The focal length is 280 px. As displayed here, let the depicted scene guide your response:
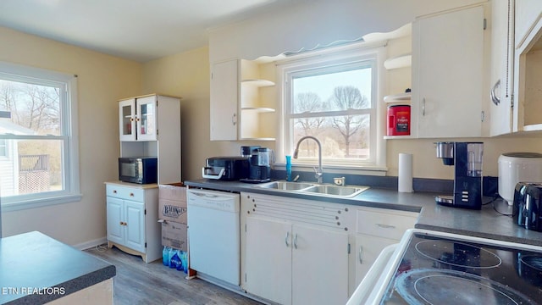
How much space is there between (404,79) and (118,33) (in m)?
2.76

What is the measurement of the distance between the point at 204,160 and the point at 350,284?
218cm

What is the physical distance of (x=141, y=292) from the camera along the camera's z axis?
7.82 ft

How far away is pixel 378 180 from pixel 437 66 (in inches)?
36.6

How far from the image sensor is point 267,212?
83.4 inches

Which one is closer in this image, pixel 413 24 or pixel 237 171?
pixel 413 24

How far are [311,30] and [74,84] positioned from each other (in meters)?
2.81

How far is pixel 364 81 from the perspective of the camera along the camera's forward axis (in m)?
2.40

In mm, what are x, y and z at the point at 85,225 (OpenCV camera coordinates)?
(-2251, 891, 3383)

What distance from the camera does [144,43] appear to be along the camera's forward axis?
3.16 metres

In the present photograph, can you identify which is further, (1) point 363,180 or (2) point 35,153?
(2) point 35,153

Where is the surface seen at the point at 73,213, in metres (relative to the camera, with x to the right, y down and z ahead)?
(-2.33, 0.72, 3.27)

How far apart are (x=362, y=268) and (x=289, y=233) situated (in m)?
0.54

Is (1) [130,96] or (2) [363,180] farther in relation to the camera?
(1) [130,96]

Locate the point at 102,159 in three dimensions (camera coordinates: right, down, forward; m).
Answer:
(-2.15, 0.09, 3.54)

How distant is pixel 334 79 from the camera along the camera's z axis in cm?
255

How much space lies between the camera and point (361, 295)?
2.30 feet

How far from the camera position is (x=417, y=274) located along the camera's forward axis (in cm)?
79

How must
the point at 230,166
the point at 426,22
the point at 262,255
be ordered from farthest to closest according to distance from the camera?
the point at 230,166 → the point at 262,255 → the point at 426,22

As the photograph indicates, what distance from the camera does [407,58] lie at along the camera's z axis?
1.99m

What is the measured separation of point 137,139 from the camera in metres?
3.25

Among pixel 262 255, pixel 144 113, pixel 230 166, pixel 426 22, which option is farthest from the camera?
pixel 144 113

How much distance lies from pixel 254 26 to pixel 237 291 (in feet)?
7.59
